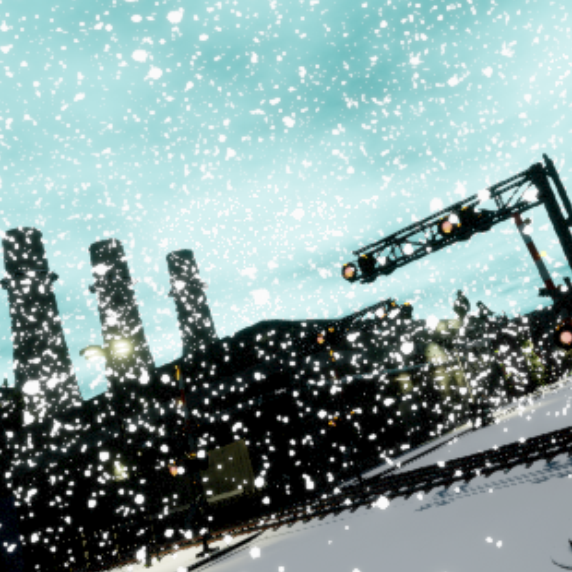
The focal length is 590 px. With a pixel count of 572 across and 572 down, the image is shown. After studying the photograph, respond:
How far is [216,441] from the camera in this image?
132 feet

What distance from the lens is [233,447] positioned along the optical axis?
33.2 metres

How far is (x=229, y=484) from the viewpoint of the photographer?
109ft

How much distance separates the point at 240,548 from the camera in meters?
24.4

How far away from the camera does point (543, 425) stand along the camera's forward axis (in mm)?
33599

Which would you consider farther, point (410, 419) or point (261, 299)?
point (410, 419)

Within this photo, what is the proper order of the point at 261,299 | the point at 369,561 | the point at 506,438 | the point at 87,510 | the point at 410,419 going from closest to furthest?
the point at 261,299 → the point at 369,561 → the point at 506,438 → the point at 87,510 → the point at 410,419

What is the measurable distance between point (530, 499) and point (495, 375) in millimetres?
58544

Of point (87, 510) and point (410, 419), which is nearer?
point (87, 510)

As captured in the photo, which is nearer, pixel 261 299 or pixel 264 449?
pixel 261 299

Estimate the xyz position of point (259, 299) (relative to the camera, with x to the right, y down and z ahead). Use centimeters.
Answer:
(-23, 14, 607)

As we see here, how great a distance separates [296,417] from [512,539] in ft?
82.8

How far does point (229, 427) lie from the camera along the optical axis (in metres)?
39.7

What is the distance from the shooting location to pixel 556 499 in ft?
47.1

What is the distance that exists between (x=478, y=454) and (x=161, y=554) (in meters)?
16.2

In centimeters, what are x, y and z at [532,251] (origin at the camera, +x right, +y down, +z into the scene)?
(763, -103, 1733)

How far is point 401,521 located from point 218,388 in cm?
2315

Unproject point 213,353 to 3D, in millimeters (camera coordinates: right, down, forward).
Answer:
(-4580, 4479, 40516)

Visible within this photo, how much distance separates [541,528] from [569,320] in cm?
673

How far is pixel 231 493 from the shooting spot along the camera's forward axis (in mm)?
32946

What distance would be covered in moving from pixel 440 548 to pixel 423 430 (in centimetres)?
3861

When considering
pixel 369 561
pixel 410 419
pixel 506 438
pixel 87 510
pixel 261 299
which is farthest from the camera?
pixel 410 419

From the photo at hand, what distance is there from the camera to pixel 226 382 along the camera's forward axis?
40.1 meters
